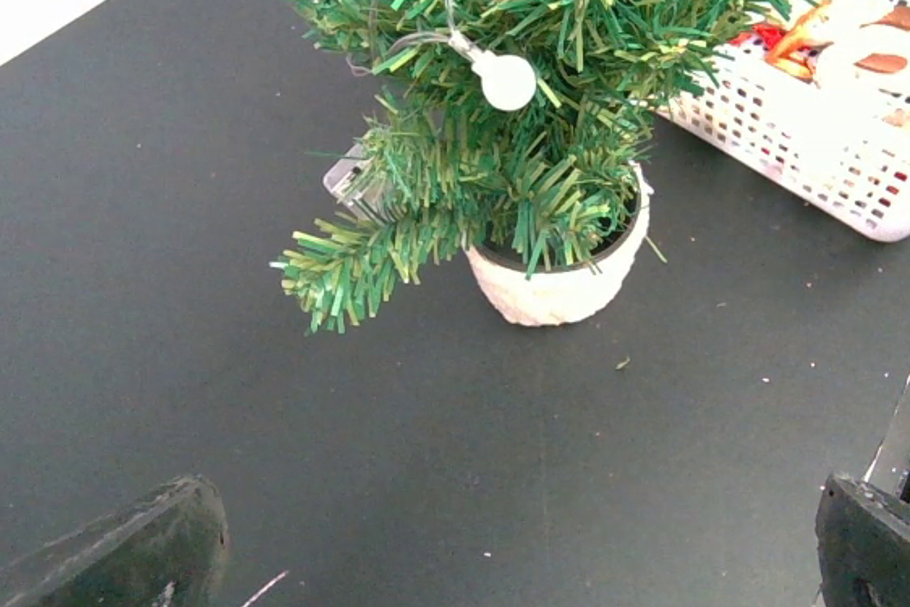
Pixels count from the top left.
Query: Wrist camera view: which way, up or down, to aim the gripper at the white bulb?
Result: up
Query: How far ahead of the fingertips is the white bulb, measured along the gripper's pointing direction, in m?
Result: 0.12 meters
